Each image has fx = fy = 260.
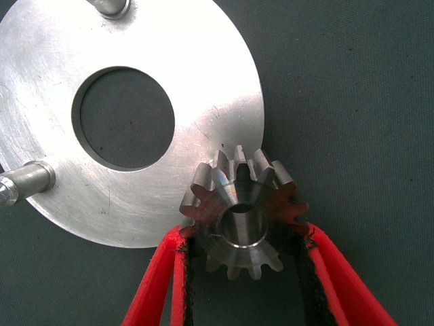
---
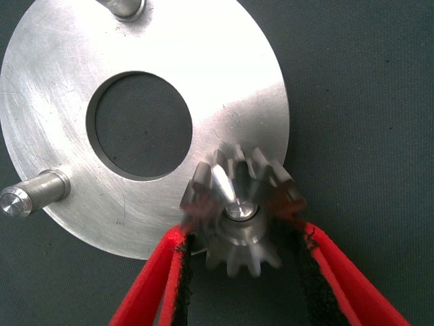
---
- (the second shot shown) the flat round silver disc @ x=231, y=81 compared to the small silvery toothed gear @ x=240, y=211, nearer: the small silvery toothed gear
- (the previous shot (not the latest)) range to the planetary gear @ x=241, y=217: 8.3 cm
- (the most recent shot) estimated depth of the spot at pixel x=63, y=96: 12.0 cm
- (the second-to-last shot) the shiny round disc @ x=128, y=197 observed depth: 13.6 cm
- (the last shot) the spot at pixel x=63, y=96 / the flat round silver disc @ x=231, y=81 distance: 7.8 cm
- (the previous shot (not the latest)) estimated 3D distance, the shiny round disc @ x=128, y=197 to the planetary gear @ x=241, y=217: 7.6 cm
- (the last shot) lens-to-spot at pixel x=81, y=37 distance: 11.3 cm
